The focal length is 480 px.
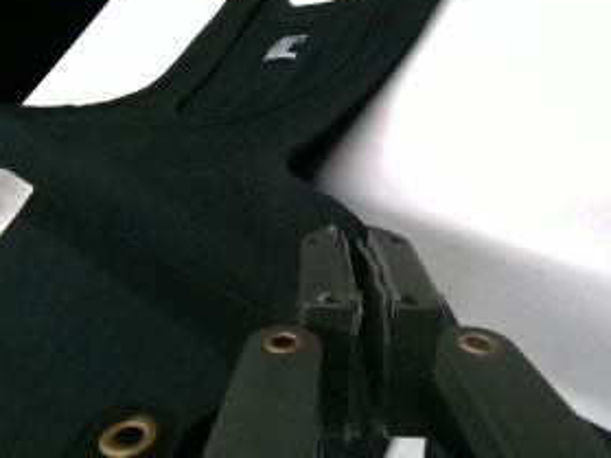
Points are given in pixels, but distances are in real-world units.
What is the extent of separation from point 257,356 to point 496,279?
4.90 inches

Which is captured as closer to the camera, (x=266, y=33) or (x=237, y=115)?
(x=237, y=115)

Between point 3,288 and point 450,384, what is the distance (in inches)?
14.34

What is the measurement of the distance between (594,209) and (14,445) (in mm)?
291

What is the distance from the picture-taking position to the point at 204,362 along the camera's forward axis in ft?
0.679

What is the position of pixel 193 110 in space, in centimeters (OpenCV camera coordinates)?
(-7.4, -7.9, 31.7)

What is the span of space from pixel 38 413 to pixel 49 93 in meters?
0.412

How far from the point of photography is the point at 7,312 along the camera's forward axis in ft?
1.048

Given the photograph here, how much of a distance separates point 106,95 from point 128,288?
0.258 metres

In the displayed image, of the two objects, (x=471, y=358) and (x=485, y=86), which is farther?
(x=485, y=86)

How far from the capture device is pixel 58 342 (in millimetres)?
273

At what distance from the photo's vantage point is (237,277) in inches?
8.48

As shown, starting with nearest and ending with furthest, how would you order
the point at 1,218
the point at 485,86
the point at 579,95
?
the point at 579,95
the point at 485,86
the point at 1,218

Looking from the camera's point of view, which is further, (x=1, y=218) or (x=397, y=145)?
(x=1, y=218)

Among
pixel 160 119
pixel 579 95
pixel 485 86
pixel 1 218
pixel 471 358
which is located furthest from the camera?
pixel 1 218

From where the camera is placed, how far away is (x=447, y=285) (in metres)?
0.175

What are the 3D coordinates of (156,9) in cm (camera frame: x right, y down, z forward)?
(-15.7, -23.2, 50.1)

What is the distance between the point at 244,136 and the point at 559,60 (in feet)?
0.518

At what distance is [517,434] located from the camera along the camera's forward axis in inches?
2.05

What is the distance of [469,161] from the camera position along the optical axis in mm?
199

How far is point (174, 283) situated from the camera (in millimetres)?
241

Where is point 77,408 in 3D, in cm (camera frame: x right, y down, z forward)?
(-11.4, 9.0, 23.7)

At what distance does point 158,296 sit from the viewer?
244 mm
